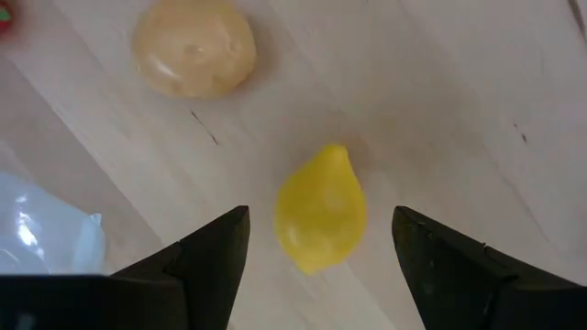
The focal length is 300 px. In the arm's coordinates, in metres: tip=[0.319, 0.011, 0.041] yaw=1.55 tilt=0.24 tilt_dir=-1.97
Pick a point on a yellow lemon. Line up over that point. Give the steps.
Yellow lemon: pixel (320, 220)
Spot straight below the gripper: (327, 206)
Gap right in the picture: about -0.003 m
Gap up in the picture: about -0.006 m
Picture right, in the arm's axes = (cos(yaw), sin(yaw)) = (cos(1.55), sin(1.55)) = (0.021, 1.000)
Picture up, in the arm's axes = (-sin(yaw), cos(yaw)) = (-1.000, 0.021)
Move = gap right * picture right + gap up * picture up = -0.003 * (0.021, 1.000) + (-0.006) * (-1.000, 0.021) = (0.006, -0.003) m
Target = tip + move = (0.319, 0.011) + (0.006, -0.003) = (0.325, 0.008) m
Distance to move = sqrt(0.006^2 + (-0.003)^2) = 0.007 m
Lined up already (within 0.02 m)? 0.007 < 0.02, so yes
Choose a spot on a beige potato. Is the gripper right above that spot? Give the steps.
Beige potato: pixel (195, 48)
Spot straight below the gripper: (327, 206)
Gap right in the picture: about -0.052 m
Gap up in the picture: about 0.062 m
Picture right, in the arm's axes = (cos(yaw), sin(yaw)) = (cos(1.55), sin(1.55)) = (0.021, 1.000)
Picture up, in the arm's axes = (-sin(yaw), cos(yaw)) = (-1.000, 0.021)
Move = gap right * picture right + gap up * picture up = -0.052 * (0.021, 1.000) + 0.062 * (-1.000, 0.021) = (-0.063, -0.051) m
Target = tip + move = (0.319, 0.011) + (-0.063, -0.051) = (0.256, -0.040) m
Distance to move = sqrt((-0.063)^2 + (-0.051)^2) = 0.081 m
Lined up (within 0.02 m)? 0.081 >= 0.02, so no
